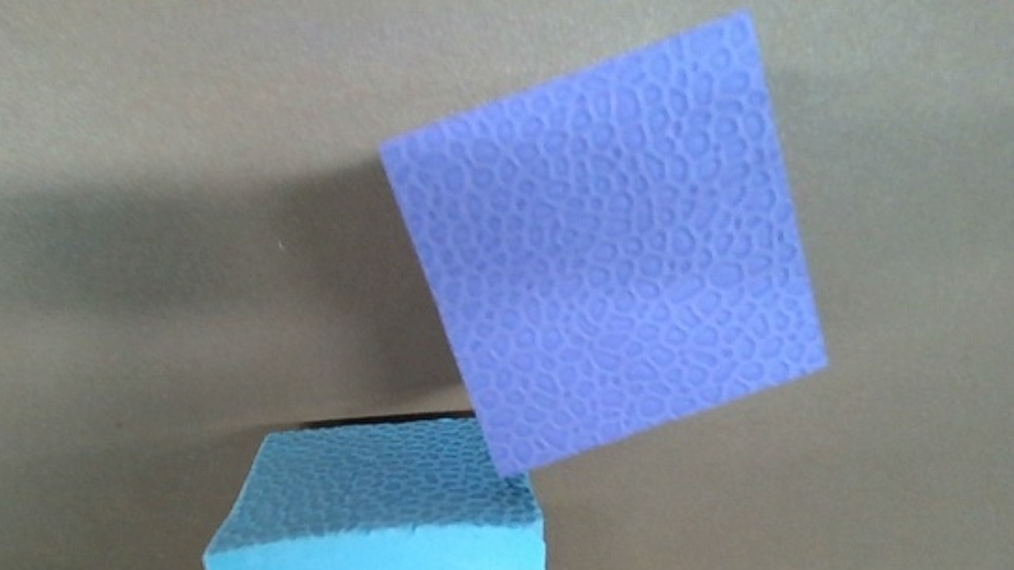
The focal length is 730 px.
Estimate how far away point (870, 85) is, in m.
0.163
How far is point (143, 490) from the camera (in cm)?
18.7
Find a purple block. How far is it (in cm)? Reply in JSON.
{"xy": [602, 224], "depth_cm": 10.8}
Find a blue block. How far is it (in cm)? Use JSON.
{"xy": [373, 561], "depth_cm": 11.9}
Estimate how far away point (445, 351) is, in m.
0.177
